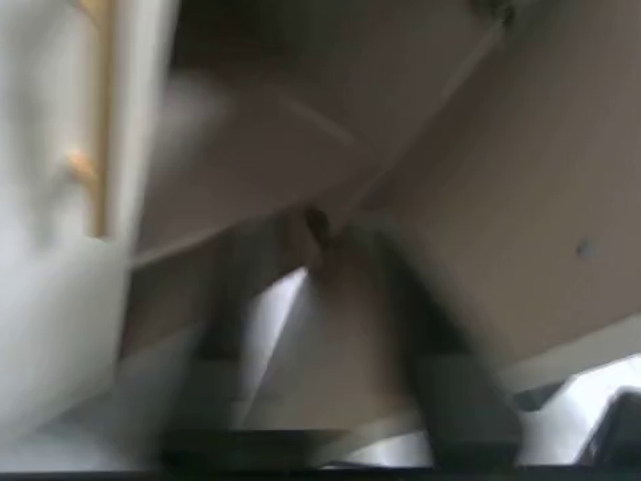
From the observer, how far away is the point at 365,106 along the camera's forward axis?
58.2 cm

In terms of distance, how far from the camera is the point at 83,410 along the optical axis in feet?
2.13

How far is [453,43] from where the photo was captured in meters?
0.48

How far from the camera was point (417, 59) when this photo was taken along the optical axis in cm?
51.3

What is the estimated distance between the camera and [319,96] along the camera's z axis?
2.039 ft

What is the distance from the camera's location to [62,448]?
2.003 feet

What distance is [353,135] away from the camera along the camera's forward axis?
61.0 cm
